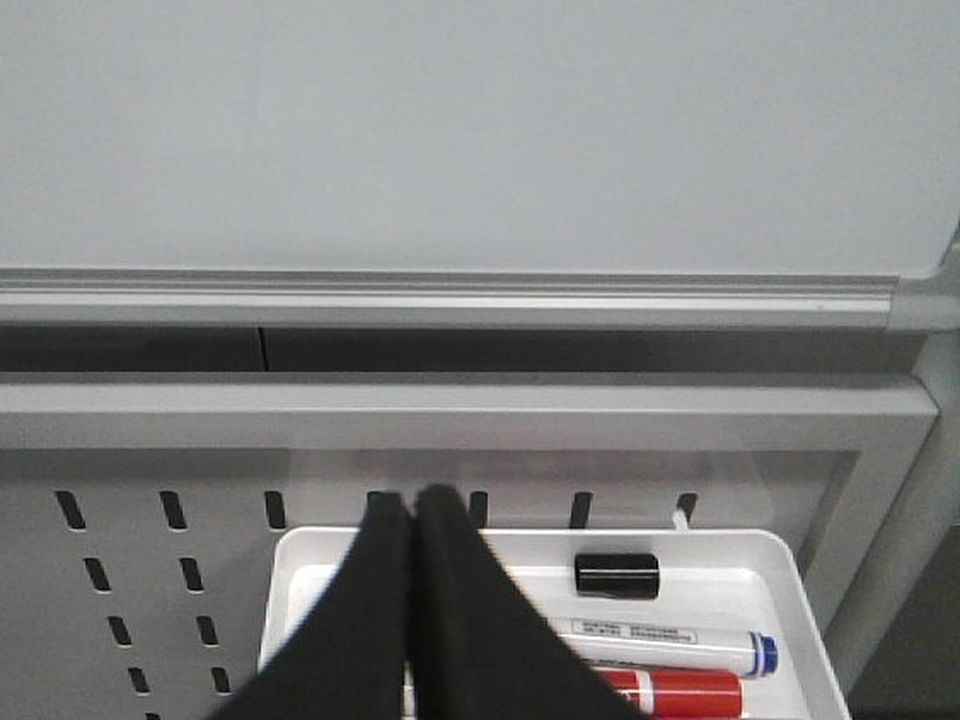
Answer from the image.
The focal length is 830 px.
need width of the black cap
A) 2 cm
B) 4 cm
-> A
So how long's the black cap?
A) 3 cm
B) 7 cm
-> A
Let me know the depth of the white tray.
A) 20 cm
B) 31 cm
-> B
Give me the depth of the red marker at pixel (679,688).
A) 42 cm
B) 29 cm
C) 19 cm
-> B
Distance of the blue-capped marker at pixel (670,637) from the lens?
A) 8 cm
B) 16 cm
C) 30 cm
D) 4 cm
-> C
